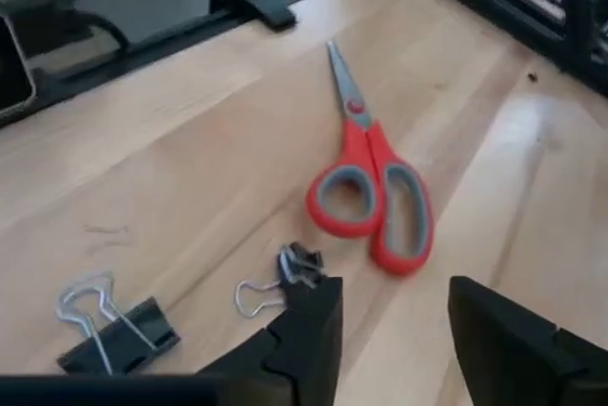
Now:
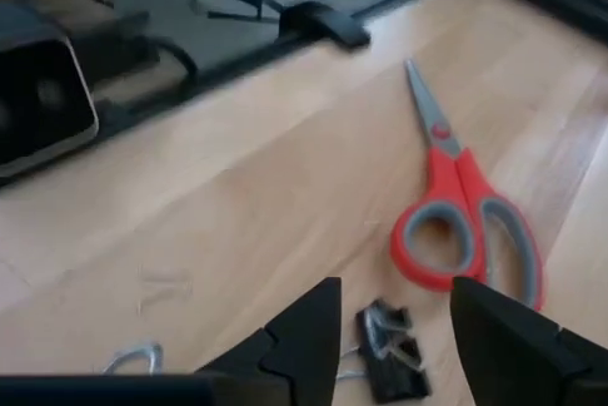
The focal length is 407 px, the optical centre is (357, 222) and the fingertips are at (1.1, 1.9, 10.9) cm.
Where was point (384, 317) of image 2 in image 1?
[298, 256]
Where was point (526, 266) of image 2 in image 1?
[420, 221]
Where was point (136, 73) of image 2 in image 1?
[67, 45]
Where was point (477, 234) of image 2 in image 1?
[380, 194]
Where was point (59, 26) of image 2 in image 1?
out of view
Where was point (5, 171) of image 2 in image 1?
out of view
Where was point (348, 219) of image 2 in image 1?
[272, 180]
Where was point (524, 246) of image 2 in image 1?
[421, 205]
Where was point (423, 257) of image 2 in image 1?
[336, 211]
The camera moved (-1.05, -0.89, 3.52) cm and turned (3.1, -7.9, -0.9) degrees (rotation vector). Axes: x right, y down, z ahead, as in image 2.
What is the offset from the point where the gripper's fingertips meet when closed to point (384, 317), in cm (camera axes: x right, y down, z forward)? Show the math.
In image 1: (298, 256)
Lens distortion: small
Without the rotation = (298, 256) rotated by (-3.1, 7.9, 0.9) degrees = (354, 277)
Shift in y = 277 − 317 = -40 px
Pixels from centre = 277 − 222 = 55 px
Depth = (focal length × move down − pixels from centre × move ahead) ÷ shift = (407 × (-0.89) − 55 × 3.52) ÷ (-40) = (-362.23 − 193.6) ÷ (-40) = -555.83 ÷ (-40) = 13.9 cm
Right of the camera = (x − centre x) × depth ÷ focal length = (384 − 357) × 13.9 ÷ 407 = 0.9 cm
Down from the camera = (y − centre y) × depth ÷ focal length = (317 − 222) × 13.9 ÷ 407 = 3.2 cm
Offset = (right, down, depth) − fingertips = (0.9, 3.2, 13.9) − (1.1, 1.9, 10.9) = (-0.2, 1.3, 3.0) cm
Between the fingers? no
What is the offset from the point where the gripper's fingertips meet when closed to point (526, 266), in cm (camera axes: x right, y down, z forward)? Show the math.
In image 1: (420, 221)
Lens distortion: small
Without the rotation = (420, 221) rotated by (-3.1, 7.9, 0.9) degrees = (479, 245)
Shift in x = 479 − 526 = -47 px
Pixels from centre = 479 − 357 = 122 px
Depth = (focal length × move right − pixels from centre × move ahead) ÷ shift = (407 × (-1.05) − 122 × 3.52) ÷ (-47) = (-427.35 − 429.44) ÷ (-47) = -856.79 ÷ (-47) = 18.2 cm
Right of the camera = (x − centre x) × depth ÷ focal length = (526 − 357) × 18.2 ÷ 407 = 7.6 cm
Down from the camera = (y − centre y) × depth ÷ focal length = (266 − 222) × 18.2 ÷ 407 = 2.0 cm
Offset = (right, down, depth) − fingertips = (7.6, 2.0, 18.2) − (1.1, 1.9, 10.9) = (6.5, 0.1, 7.3) cm
Between the fingers? no
